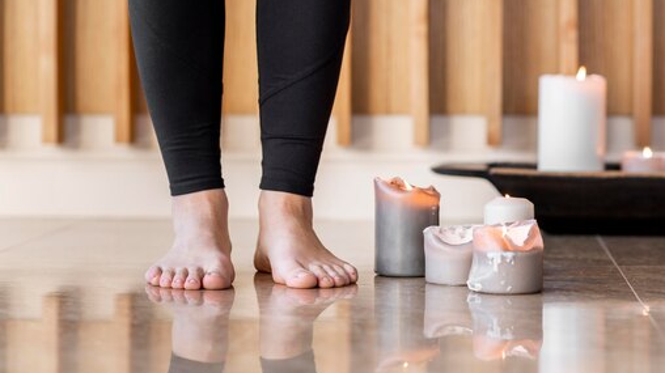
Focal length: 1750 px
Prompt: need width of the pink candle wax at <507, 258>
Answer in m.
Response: 0.08

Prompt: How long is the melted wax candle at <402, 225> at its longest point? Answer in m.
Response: 0.10

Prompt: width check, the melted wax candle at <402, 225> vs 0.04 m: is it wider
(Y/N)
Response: Y

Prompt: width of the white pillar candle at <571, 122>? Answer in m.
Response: 0.09

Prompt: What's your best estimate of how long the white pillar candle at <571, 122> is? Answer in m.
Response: 0.14

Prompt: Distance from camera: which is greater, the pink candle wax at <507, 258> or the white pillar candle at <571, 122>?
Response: white pillar candle

